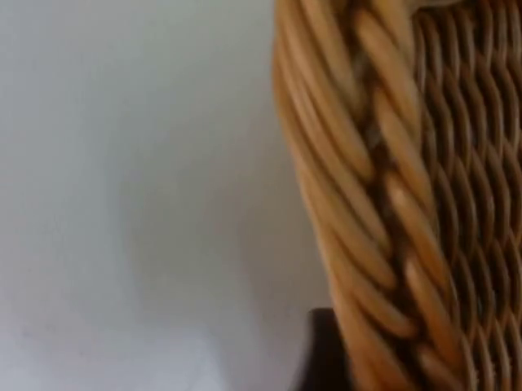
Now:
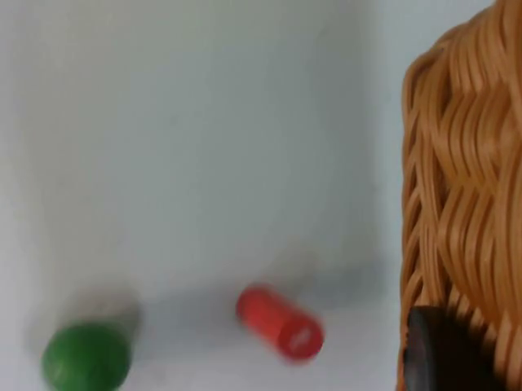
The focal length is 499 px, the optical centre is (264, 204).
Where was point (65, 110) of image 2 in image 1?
out of view
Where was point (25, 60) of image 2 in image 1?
out of view
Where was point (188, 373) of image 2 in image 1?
out of view
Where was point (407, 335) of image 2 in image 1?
on the gripper
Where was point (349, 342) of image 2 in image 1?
out of view
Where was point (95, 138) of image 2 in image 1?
out of view
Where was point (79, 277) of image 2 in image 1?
out of view
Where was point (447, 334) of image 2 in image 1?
on the gripper
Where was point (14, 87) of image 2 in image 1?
out of view
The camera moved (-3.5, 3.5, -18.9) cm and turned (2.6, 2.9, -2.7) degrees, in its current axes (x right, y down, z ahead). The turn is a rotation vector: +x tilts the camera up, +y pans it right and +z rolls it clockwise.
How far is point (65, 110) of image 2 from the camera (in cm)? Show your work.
Same point in image 1: out of view, so can't triangulate
Depth ≈ 27.2 cm
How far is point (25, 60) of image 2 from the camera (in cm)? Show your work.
Same point in image 1: out of view, so can't triangulate
Depth ≈ 26.3 cm
